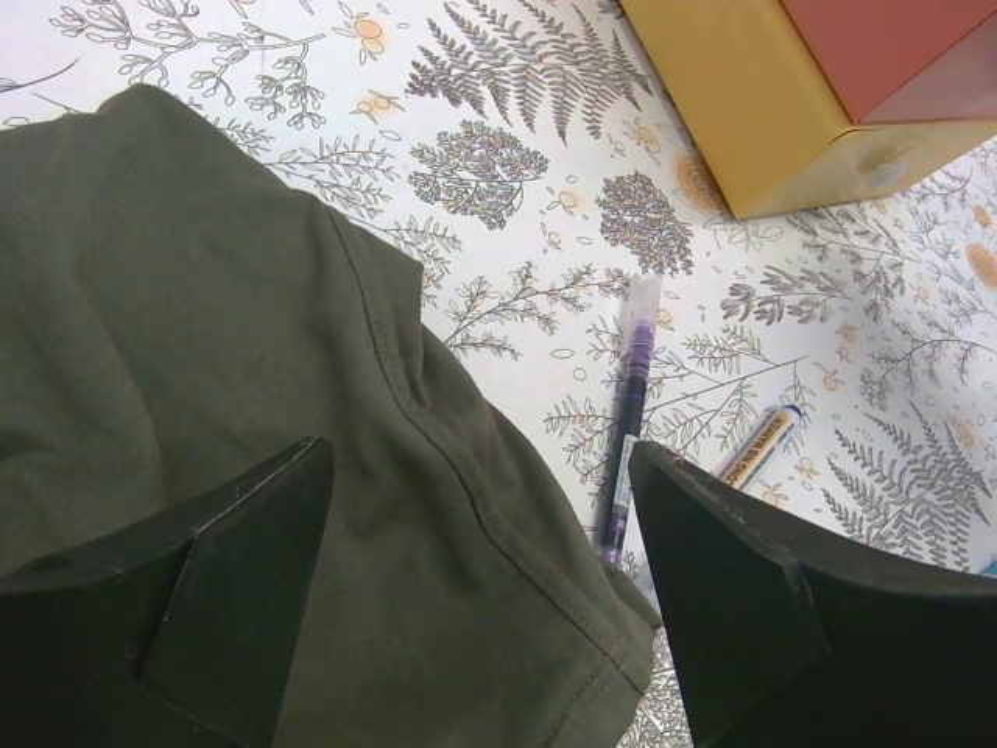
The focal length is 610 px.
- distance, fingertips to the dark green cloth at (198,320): 9.1 centimeters.
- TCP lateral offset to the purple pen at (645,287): Right by 7.4 centimeters.
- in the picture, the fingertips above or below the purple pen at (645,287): Below.
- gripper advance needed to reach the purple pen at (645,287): 13.1 centimeters.
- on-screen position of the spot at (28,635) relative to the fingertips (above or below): Below.
